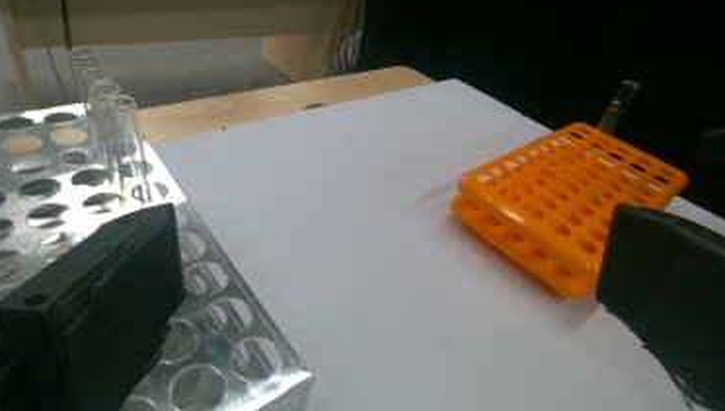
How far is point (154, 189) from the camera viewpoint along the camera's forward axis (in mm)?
225

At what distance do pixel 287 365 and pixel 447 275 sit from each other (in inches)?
7.38

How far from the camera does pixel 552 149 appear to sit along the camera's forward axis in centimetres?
42.6

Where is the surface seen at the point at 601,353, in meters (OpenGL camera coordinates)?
(0.166, -0.103, -0.298)

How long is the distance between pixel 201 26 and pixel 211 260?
160.0cm

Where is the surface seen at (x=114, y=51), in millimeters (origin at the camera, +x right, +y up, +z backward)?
(-1261, 782, -2086)

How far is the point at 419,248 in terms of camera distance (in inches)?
13.59

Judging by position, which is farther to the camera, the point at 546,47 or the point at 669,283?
the point at 546,47

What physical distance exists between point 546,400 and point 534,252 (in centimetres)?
11.3

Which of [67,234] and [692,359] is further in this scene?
[67,234]

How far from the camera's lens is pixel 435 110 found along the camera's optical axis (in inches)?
22.11

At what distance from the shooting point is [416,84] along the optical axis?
2.206 feet

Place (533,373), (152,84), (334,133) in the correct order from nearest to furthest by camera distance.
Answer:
(533,373) < (334,133) < (152,84)

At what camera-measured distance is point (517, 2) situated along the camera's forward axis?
1.182 meters

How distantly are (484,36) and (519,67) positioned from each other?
0.159 m

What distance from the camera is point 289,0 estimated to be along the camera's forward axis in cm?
169.1

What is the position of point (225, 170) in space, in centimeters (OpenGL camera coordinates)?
(-12.2, 3.1, -37.0)

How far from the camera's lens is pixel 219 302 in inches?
7.07

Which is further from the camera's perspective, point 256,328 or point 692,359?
point 256,328

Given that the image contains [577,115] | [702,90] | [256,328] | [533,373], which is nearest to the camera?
[256,328]

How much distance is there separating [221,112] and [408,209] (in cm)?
26.1

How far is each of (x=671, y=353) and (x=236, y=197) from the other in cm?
31.4

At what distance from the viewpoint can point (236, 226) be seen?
0.319 m
